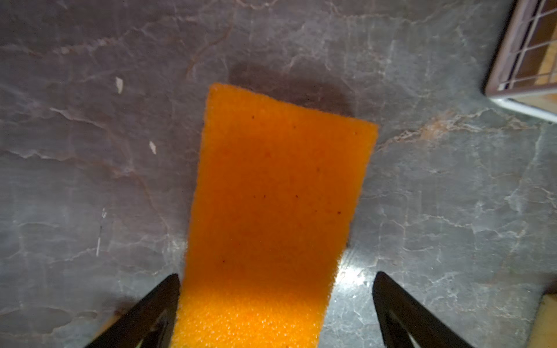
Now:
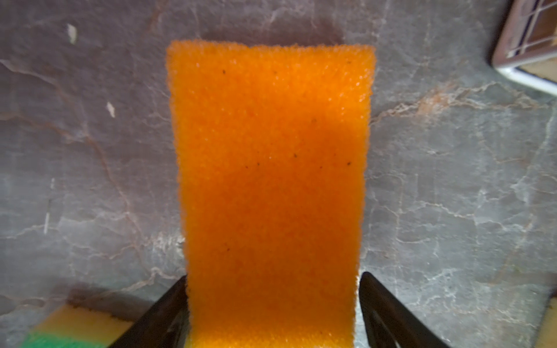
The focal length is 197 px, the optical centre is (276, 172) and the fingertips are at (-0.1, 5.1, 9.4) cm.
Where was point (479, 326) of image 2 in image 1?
[479, 322]
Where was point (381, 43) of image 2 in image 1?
[386, 79]
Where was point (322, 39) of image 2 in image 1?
[335, 79]
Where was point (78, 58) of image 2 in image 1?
[125, 105]
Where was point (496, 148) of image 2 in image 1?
[490, 165]
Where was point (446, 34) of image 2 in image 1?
[443, 69]
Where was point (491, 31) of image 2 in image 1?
[484, 64]
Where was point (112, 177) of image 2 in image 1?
[154, 204]
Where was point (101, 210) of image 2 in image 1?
[145, 233]
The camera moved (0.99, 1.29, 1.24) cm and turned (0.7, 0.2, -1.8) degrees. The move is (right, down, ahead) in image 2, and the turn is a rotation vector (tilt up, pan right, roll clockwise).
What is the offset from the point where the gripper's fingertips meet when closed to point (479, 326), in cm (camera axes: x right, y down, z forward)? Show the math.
Same point in image 1: (479, 322)
Lens distortion: small
With the camera's turn undone = (479, 322) rotated by (-0.7, -0.2, 1.8) degrees = (475, 332)
Disparity in y = 332 - 326 = 6 px, too small to triangulate
Depth by eye ≈ 11.4 cm
Right of the camera ≈ 11.8 cm
Down from the camera ≈ 8.4 cm
From the fingertips = (right, down, depth) - fingertips = (11.8, 8.4, 11.4) - (-0.1, 5.1, 9.4) = (11.9, 3.3, 2.0) cm
Would closing now pinch that exact spot? no
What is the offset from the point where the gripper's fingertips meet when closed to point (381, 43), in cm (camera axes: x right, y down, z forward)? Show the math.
Same point in image 1: (386, 79)
Lens distortion: small
With the camera's turn undone = (386, 79) rotated by (-0.7, -0.2, 1.8) degrees = (387, 86)
Disparity in y = 86 - 43 = 43 px
Pixels from centre = 86 - 172 = -86 px
Depth = (focal length * move down - pixels from centre * move ahead) / disparity = (197 * 1.29 - (-86) * 1.24) / 43 = (254.13 - (-106.64)) / 43 = 360.77 / 43 = 8.4 cm
Right of the camera ≈ 4.5 cm
Down from the camera ≈ -5.2 cm
From the fingertips = (right, down, depth) - fingertips = (4.5, -5.2, 8.4) - (-0.1, 5.1, 9.4) = (4.6, -10.3, -1.0) cm
Would closing now pinch that exact spot? no
